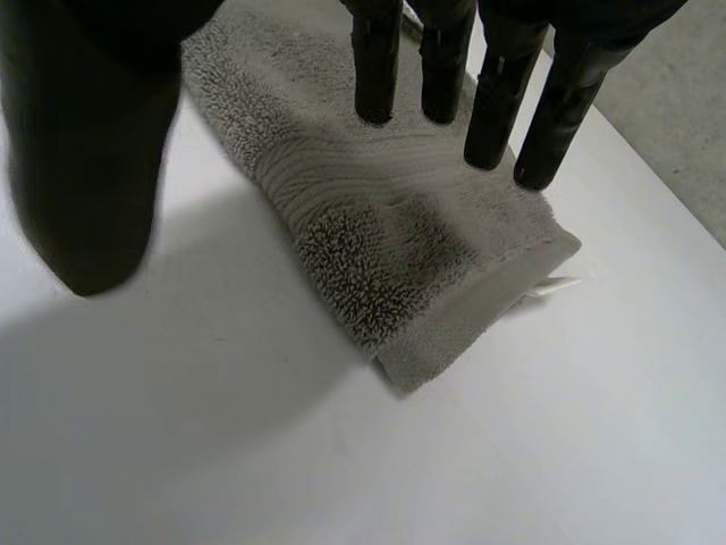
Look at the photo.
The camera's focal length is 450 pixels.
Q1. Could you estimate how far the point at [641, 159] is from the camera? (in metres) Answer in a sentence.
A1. In camera coordinates, the point at [641, 159] has a depth of 0.571 metres.

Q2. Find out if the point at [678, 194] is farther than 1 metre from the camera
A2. No

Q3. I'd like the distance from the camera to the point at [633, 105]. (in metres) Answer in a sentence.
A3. Relative to the camera, the point at [633, 105] sits at a depth of 0.564 metres.

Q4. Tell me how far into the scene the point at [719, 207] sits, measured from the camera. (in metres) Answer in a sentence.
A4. The distance between the lens and the point at [719, 207] is 0.552 metres.

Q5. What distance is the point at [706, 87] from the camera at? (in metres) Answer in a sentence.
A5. Seen from the camera, the point at [706, 87] lies at a depth of 0.516 metres.

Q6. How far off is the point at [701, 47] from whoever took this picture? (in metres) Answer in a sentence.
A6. The distance from the camera to the point at [701, 47] is 0.505 metres.

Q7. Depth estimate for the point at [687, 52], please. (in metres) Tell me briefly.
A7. The point at [687, 52] sits 0.513 metres from the camera.

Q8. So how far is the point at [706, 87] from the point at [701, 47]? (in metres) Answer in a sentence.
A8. In the real scene, the point at [706, 87] and the point at [701, 47] are separated by 0.046 metres, point to point.

